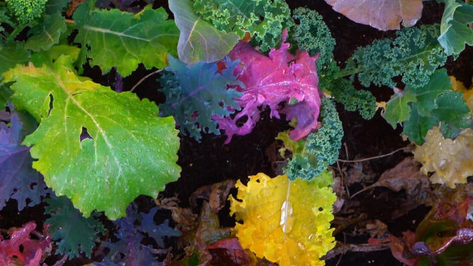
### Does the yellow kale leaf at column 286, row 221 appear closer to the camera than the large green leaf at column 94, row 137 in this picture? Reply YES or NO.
NO

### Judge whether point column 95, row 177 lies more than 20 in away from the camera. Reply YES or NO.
YES

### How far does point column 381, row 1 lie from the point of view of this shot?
Around 34.2 in.

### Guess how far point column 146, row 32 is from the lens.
Approximately 35.2 in.

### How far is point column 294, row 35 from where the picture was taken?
I'd say 35.6 in.

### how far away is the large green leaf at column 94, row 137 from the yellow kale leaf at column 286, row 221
I'd say 9.6 in.

